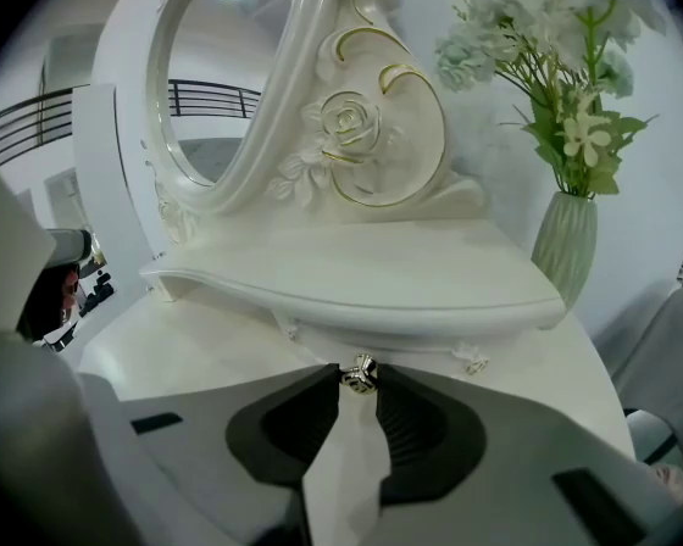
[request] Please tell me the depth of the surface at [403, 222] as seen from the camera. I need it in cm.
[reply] 17.0 centimetres.
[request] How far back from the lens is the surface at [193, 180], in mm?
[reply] 305 millimetres.
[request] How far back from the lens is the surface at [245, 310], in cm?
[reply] 26.2 centimetres.
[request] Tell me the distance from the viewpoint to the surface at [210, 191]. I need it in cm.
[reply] 26.1 centimetres.
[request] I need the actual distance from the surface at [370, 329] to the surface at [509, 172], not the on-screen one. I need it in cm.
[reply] 17.7 centimetres.
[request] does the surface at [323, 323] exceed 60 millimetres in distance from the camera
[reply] Yes.
